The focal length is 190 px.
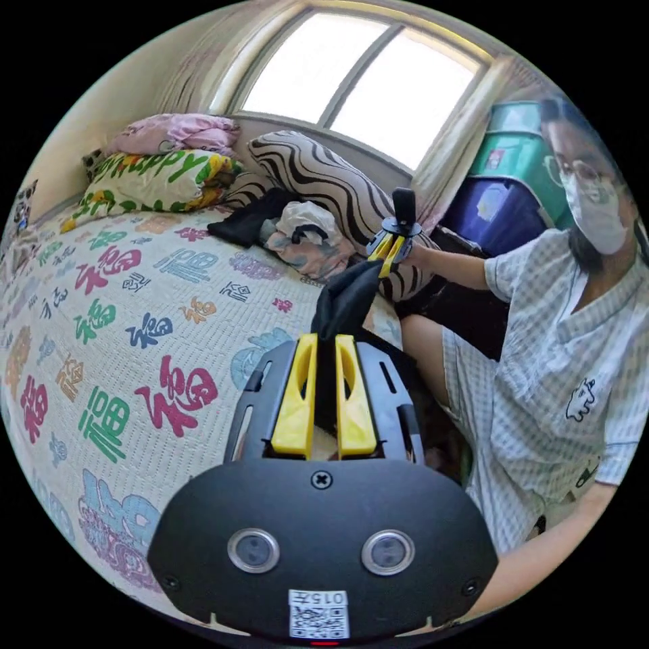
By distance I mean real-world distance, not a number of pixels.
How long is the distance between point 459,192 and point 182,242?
126.4cm

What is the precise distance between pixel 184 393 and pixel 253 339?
164mm

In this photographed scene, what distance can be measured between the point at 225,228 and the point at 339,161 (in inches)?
21.20

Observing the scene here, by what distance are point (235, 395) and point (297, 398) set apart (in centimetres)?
24.4

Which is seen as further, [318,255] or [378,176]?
[378,176]

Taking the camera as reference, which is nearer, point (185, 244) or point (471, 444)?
point (471, 444)

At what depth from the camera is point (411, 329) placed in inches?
22.69

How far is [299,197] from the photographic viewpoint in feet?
2.087

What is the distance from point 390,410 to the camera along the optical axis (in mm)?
72

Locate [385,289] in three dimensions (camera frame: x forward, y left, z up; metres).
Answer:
(0.659, -0.209, 0.150)

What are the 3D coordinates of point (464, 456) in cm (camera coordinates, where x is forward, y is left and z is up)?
(37.2, -37.7, -34.7)

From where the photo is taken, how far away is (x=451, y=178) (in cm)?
67.2

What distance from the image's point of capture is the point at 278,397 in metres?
0.077

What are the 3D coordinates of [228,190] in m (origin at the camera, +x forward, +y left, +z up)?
(0.742, 0.518, 0.722)

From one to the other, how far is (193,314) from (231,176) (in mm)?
934

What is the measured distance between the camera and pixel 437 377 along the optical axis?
48.0 cm

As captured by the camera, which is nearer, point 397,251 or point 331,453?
point 331,453

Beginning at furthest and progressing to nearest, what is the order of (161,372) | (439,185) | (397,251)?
(439,185) → (397,251) → (161,372)

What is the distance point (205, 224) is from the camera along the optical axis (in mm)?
585

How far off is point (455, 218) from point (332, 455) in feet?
3.588

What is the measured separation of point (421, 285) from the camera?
63.7 cm

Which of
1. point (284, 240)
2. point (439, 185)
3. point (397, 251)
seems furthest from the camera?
point (439, 185)

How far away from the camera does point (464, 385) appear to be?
41.4cm
